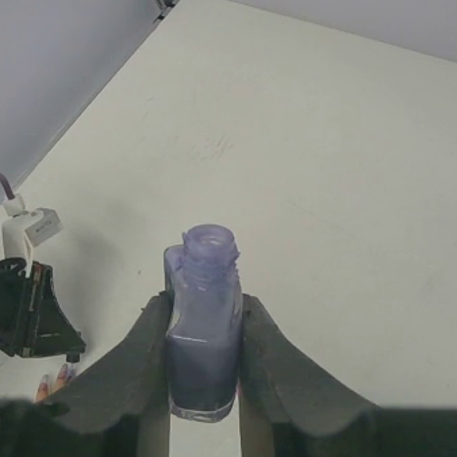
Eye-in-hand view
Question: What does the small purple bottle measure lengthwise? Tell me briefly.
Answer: The estimated length of the small purple bottle is 47 millimetres.

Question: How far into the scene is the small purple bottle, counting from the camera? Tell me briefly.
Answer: The small purple bottle sits 117 millimetres from the camera.

